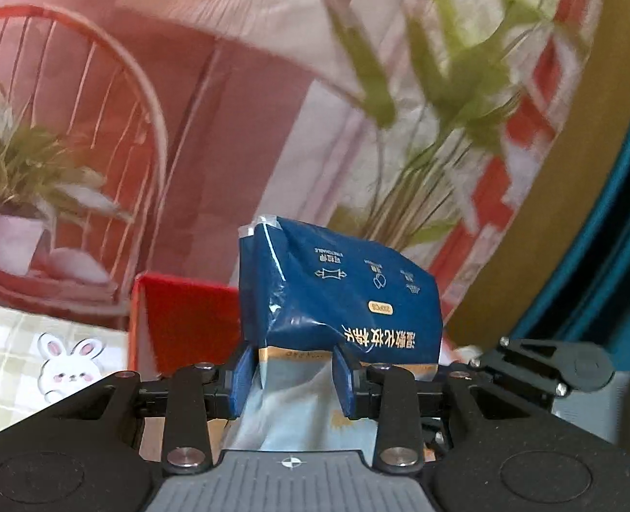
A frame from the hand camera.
1. Which is farther from the spot the photo was taken from, the spot at pixel [188, 42] or the spot at pixel [199, 115]?
The spot at pixel [199, 115].
2. Which is farther from the spot the photo was taken from, the spot at pixel [528, 259] or the spot at pixel [420, 133]?
The spot at pixel [528, 259].
3. Which is farther from the spot the photo was taken from, the spot at pixel [432, 165] or the spot at pixel [390, 78]?
The spot at pixel [432, 165].
4. What's the spatial distance between the spot at pixel [420, 133] and the spot at pixel [199, 115]?
Around 9.9 in.
5. I'd like the distance from the camera to the spot at pixel [49, 385].
Around 9.7 in.
6. Work out how far the spot at pixel [432, 165] is from the spot at pixel [188, 42].
Around 12.4 in.
